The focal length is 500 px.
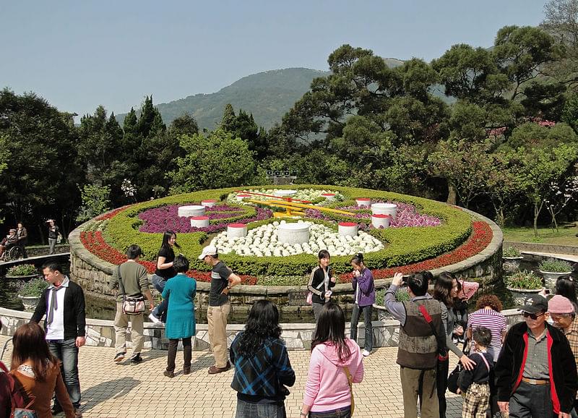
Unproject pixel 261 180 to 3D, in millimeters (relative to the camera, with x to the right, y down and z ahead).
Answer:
(-1496, -1576, 27422)

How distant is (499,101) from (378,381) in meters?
23.5

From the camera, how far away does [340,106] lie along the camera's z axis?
29047 millimetres

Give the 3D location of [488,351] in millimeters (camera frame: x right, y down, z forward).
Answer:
(1783, 1272, 4449)

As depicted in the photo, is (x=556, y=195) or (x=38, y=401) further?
(x=556, y=195)

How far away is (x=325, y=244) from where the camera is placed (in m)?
12.4

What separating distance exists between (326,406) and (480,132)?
23.3 meters

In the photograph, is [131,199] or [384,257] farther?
[131,199]

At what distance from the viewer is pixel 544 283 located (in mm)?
11336

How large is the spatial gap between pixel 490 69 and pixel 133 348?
2446 centimetres

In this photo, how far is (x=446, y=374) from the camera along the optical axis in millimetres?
4863

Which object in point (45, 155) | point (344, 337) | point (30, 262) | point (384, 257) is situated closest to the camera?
point (344, 337)

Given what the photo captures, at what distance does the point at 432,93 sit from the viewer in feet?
90.0

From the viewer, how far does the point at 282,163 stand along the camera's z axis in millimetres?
29047

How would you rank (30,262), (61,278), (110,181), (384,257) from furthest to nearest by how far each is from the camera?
1. (110,181)
2. (30,262)
3. (384,257)
4. (61,278)

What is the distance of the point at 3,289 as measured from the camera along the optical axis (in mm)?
12023

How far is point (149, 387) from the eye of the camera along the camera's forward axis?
5891 millimetres

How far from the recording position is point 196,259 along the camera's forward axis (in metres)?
10.5

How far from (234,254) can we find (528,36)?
22.1 metres

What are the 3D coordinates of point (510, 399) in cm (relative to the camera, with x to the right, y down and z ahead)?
(175, 150, 391)

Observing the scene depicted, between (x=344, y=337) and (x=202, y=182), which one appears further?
(x=202, y=182)

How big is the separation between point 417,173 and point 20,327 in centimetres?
2459

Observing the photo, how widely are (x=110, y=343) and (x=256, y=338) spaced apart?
454 cm
